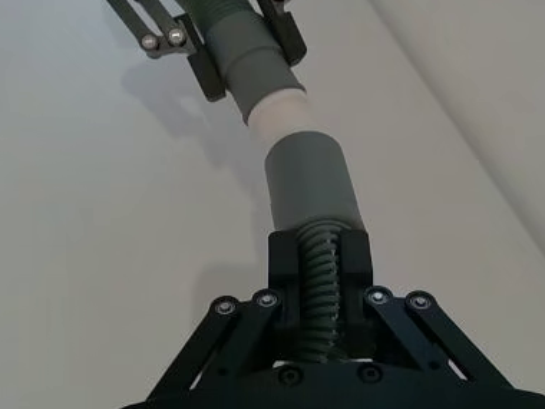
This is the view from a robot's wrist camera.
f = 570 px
camera-nearest of the point at (25, 333) and the point at (280, 85)	point at (280, 85)
depth at the point at (498, 170) (inches)	15.6
range to the point at (532, 191) (inches)	15.5
